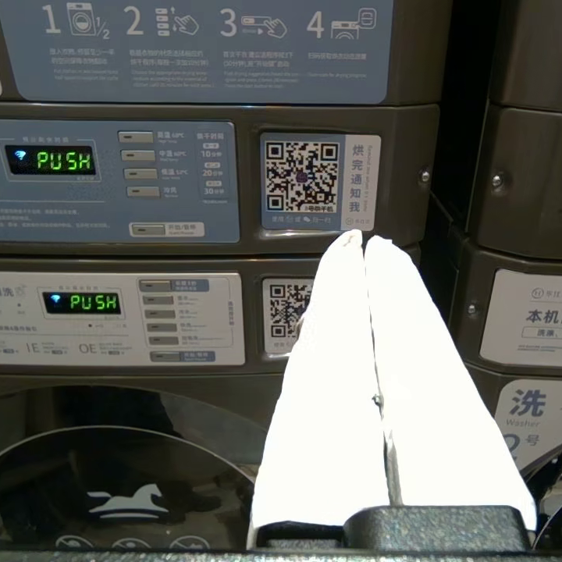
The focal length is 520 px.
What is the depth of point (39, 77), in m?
0.39
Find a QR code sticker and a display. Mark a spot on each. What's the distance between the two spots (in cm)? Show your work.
QR code sticker: at (300, 162), depth ≈ 43.2 cm
Display: at (33, 161), depth ≈ 41.7 cm
Offset in the image plane ≈ 21.7 cm
Depth offset = 43.2 - 41.7 = 1.5 cm
Distance = √(offset in the image plane² + depth offset²) = √(21.7² + 1.5²) = 21.8 cm
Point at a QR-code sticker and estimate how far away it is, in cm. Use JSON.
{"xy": [286, 291], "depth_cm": 49.0}
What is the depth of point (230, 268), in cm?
47.0
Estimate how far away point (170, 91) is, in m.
0.40
